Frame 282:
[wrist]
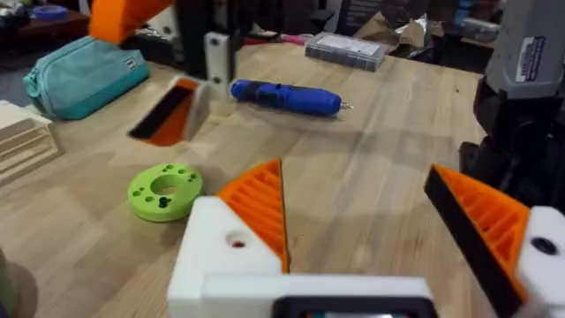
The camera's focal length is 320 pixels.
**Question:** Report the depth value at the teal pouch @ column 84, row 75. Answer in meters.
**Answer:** 0.533

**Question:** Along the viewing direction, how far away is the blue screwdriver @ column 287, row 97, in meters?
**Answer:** 0.576

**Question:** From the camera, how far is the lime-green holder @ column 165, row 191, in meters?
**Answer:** 0.406

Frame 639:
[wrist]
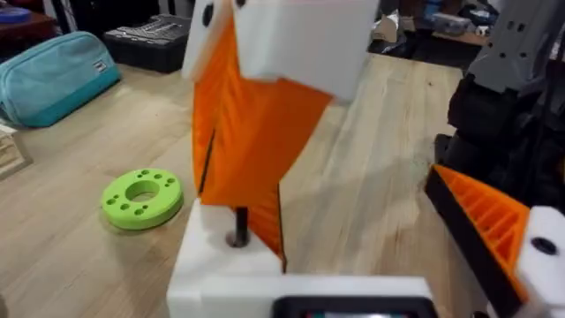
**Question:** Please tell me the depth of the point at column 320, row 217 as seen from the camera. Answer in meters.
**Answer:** 0.399

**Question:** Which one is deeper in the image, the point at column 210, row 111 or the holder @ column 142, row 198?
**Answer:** holder @ column 142, row 198

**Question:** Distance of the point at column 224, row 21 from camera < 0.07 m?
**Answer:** nope

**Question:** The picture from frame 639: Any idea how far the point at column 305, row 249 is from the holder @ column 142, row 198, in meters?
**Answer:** 0.206

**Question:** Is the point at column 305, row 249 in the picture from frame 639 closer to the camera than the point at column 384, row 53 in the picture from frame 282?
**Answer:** yep

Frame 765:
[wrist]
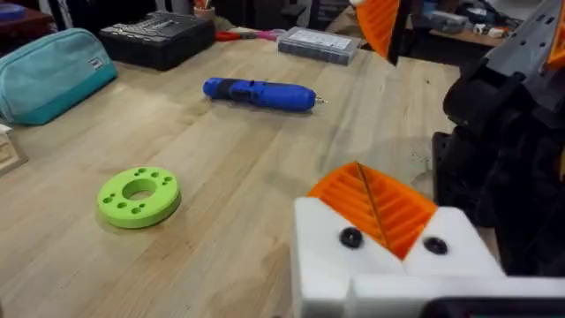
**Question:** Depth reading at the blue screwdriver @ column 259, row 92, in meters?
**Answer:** 0.568

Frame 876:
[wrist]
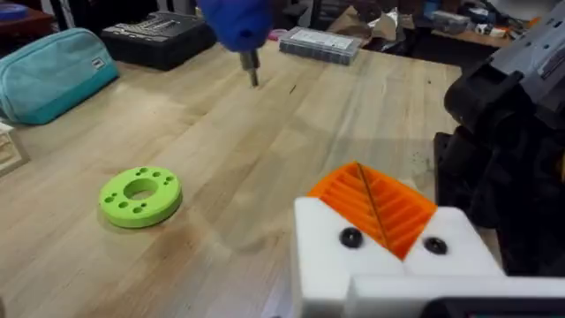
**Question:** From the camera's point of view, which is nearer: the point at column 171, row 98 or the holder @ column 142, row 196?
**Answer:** holder @ column 142, row 196

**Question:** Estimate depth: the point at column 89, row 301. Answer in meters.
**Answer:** 0.288

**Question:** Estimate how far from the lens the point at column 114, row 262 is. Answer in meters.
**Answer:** 0.322

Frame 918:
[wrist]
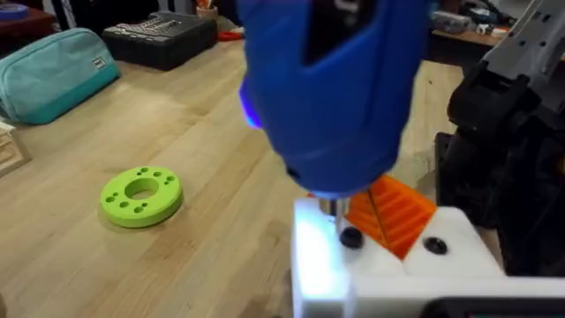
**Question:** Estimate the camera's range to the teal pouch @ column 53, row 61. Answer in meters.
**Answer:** 0.518

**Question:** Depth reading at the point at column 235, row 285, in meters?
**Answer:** 0.313

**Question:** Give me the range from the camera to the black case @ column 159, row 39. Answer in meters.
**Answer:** 0.664

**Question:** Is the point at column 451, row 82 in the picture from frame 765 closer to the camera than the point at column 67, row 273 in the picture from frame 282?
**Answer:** nope

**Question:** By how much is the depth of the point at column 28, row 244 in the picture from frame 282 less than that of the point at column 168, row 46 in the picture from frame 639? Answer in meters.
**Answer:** 0.336

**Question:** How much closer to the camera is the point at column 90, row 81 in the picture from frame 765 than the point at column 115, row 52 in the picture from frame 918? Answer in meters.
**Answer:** 0.126

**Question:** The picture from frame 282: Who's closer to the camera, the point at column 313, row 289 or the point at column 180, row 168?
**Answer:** point at column 313, row 289

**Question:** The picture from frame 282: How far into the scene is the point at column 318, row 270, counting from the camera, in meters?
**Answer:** 0.338

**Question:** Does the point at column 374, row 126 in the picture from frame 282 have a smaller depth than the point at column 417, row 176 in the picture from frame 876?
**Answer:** nope

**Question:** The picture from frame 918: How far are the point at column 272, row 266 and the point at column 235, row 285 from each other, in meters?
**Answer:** 0.042

